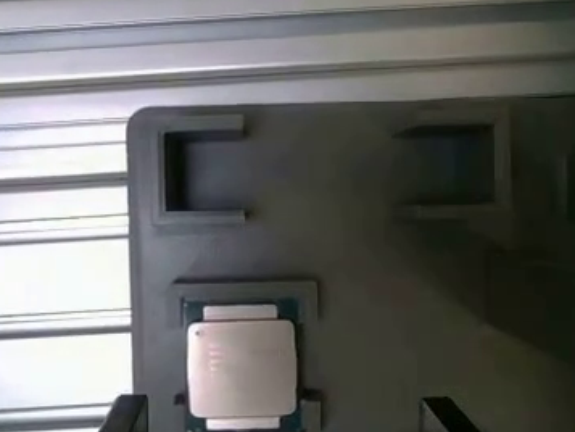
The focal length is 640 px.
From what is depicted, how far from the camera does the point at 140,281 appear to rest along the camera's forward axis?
252 millimetres

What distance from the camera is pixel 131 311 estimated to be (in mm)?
256

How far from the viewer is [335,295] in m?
0.259

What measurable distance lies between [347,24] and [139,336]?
0.502 feet

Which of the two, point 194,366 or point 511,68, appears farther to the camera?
point 511,68

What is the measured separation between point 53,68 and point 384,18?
0.138 meters

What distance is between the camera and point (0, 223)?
25.5 cm

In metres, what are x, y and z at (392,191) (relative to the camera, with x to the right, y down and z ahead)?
(0.042, -0.010, 0.260)

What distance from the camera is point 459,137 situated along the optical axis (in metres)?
0.256

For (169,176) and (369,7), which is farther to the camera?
(369,7)

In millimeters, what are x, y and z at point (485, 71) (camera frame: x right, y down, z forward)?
(81, -60, 268)

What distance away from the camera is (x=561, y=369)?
26.8 centimetres

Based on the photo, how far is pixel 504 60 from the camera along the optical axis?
270mm

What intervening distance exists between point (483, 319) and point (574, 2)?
0.137m

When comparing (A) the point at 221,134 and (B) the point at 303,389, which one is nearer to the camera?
(A) the point at 221,134

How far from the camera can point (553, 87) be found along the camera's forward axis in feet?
0.888

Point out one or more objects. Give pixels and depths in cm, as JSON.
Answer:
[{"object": "cpu", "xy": [240, 371], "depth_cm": 24.0}]

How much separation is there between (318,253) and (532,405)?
0.108 metres
